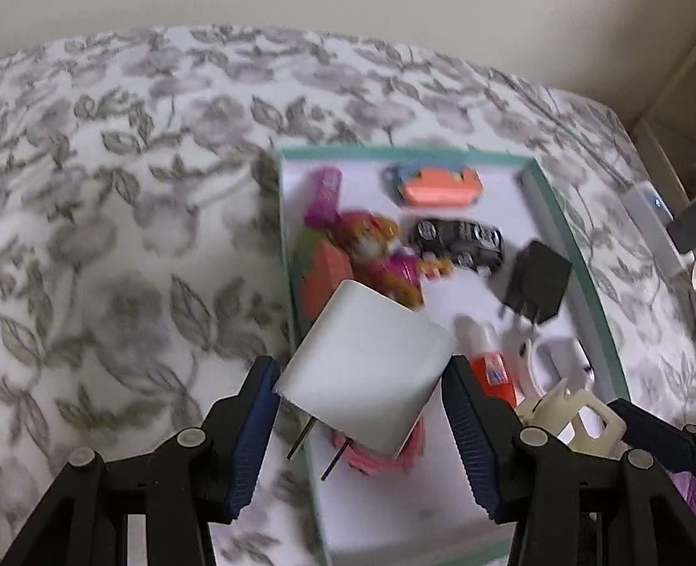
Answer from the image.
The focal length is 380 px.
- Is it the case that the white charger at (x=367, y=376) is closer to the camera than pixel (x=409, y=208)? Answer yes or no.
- Yes
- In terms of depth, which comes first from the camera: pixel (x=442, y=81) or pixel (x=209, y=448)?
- Pixel (x=209, y=448)
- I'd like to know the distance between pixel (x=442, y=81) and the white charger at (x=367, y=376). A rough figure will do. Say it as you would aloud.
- Forty centimetres
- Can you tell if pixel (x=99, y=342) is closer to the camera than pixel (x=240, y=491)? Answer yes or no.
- No
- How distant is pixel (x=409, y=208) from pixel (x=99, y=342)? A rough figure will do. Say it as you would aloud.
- Twenty-five centimetres
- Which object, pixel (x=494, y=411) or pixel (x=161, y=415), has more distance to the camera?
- Pixel (x=161, y=415)
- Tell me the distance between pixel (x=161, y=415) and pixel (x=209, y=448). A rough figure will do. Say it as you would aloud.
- Sixteen centimetres
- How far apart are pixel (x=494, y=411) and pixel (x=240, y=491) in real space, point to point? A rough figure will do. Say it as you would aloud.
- Six centimetres
